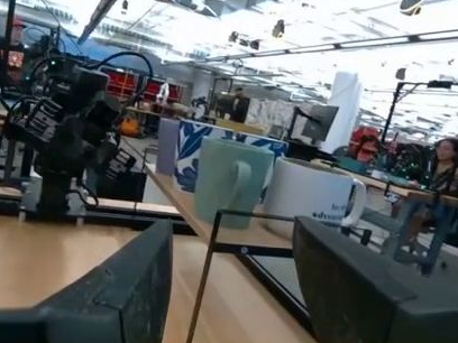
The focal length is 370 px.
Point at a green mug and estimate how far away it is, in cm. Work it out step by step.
Position in the image: (234, 163)
Endpoints: (226, 208), (239, 142)
Span in pixels = sqrt((239 - 226)^2 + (208 - 142)^2) = 67 px
Real span ≈ 7.5 cm
Depth = focal length * real span / span in pixels = 370 * 7.5 / 67 = 41.4 cm
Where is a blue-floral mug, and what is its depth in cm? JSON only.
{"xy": [193, 130], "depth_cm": 53.2}
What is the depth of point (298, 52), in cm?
571.2
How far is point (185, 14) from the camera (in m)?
5.696
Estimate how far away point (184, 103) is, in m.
5.562
